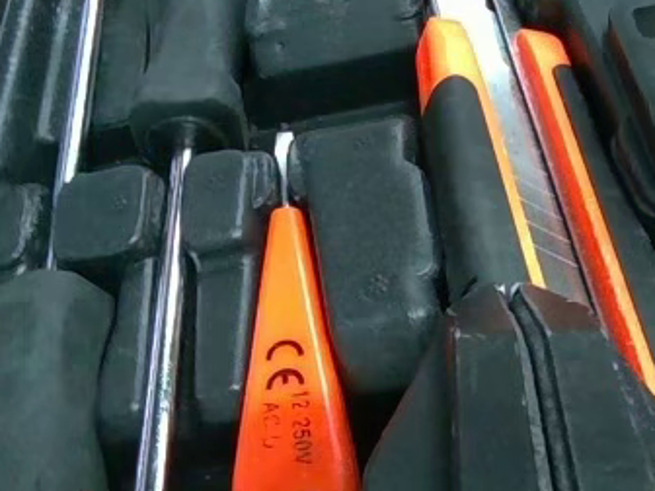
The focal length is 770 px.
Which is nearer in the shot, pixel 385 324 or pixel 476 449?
pixel 476 449

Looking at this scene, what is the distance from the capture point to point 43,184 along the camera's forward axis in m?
0.159

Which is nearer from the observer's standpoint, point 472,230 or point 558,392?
point 558,392

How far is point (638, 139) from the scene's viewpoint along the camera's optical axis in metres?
0.119

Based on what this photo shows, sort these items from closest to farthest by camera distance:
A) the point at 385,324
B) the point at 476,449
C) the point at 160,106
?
the point at 476,449
the point at 385,324
the point at 160,106

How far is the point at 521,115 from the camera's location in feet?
0.431

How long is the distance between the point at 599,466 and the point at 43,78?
149 millimetres

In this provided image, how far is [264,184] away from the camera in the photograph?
0.134 m

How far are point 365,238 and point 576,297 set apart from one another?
3.3 cm

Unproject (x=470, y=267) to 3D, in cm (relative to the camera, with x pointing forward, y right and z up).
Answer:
(11.0, 2.1, -0.3)

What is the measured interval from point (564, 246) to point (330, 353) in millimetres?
39

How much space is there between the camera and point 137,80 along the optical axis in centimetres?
16.9

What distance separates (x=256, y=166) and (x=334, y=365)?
40 mm

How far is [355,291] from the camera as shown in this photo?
0.377 ft

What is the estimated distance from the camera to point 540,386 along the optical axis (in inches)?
2.77

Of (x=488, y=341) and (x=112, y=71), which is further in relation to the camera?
(x=112, y=71)

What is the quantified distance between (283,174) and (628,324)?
64mm

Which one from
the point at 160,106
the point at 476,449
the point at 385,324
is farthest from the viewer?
the point at 160,106

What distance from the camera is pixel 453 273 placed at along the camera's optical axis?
0.369 ft

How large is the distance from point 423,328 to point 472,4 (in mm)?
73

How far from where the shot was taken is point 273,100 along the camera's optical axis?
0.158m

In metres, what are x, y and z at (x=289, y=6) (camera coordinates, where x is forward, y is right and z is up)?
(0.158, -0.007, 0.048)

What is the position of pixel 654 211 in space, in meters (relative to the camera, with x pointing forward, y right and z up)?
(0.114, 0.051, 0.005)
